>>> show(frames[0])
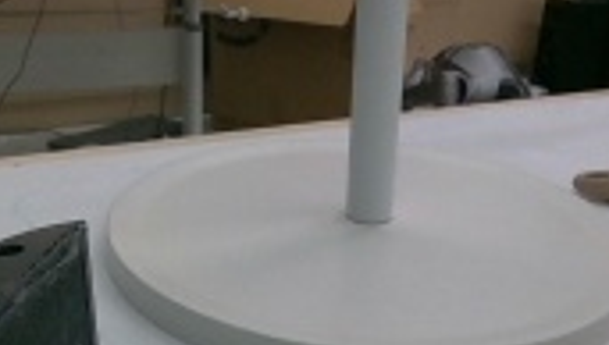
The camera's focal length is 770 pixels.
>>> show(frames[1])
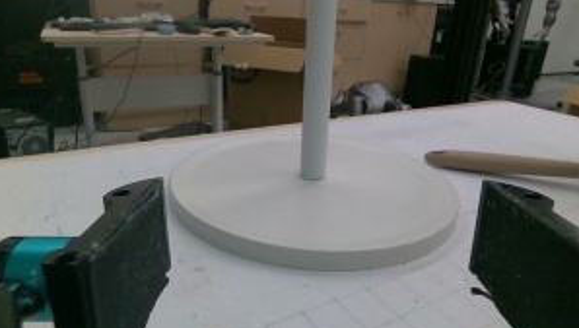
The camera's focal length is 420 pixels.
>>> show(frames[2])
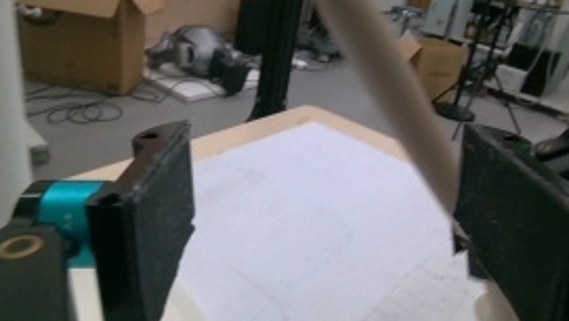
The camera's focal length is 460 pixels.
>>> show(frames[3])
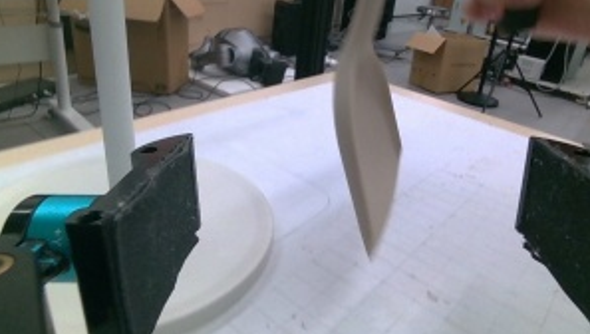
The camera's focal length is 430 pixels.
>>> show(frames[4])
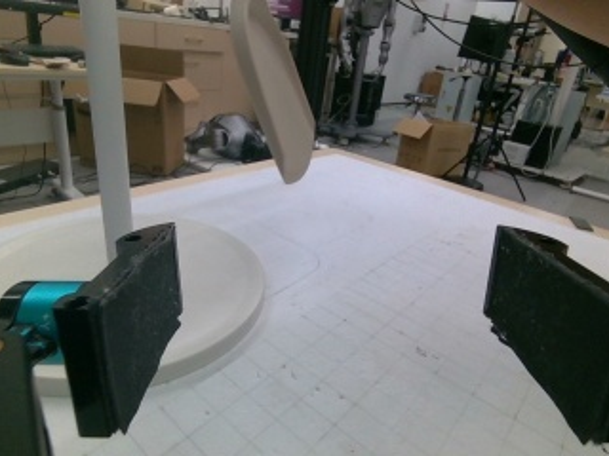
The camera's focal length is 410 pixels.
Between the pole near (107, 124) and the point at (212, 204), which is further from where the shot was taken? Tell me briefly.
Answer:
Looks like the point at (212, 204).
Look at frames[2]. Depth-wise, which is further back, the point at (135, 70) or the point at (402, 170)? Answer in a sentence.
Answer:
The more distant is the point at (135, 70).
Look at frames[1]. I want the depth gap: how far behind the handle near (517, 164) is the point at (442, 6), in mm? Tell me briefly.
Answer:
Close to 2854 mm.
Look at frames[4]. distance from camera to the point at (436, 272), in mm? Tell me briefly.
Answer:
384 mm, roughly.
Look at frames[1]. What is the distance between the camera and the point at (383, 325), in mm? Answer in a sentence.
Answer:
It's about 187 mm away.
